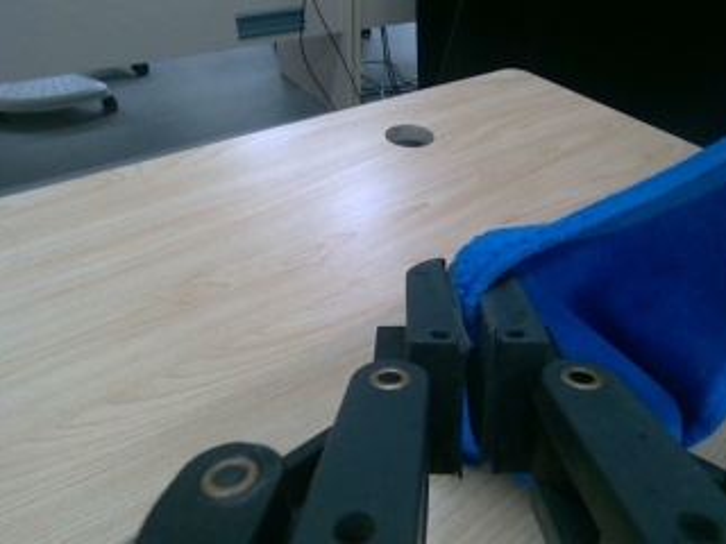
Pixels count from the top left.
How far from the camera would you say the spot at (144, 293) is in centimeters?
=> Approx. 32.6 cm
From this vantage point, how far off is the spot at (631, 69) in centimeters?
=> Approx. 105.5 cm
Depth-wise, the spot at (509, 511) or the spot at (527, 411): which comes first?
=> The spot at (527, 411)
Report the depth value at the spot at (291, 415). I need it in centimeters.
=> Approx. 26.0 cm
I want to know how far the spot at (262, 354) is from the camera. I need it in centimeters.
=> Approx. 29.0 cm
